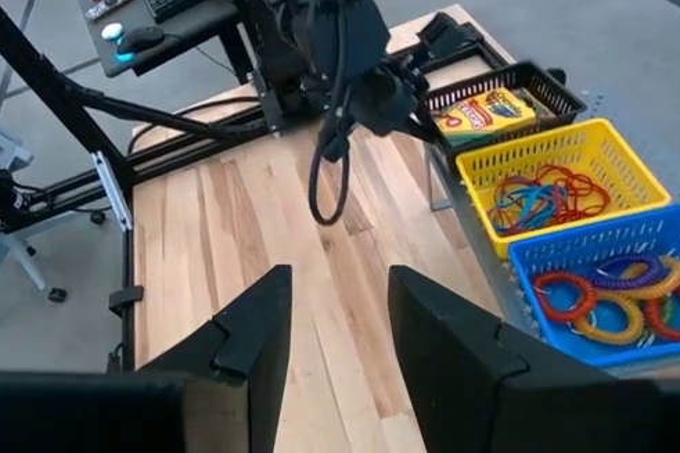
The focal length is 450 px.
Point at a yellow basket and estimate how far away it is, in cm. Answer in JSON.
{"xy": [585, 146], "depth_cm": 46.4}
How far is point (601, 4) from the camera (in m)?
2.159
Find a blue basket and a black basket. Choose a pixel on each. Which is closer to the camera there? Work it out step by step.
Blue basket: at (668, 230), depth ≈ 38.1 cm
Black basket: at (524, 76), depth ≈ 54.9 cm
Comparison: 38.1 < 54.9
Answer: blue basket
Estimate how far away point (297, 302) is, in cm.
65.8
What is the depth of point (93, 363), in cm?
167.8
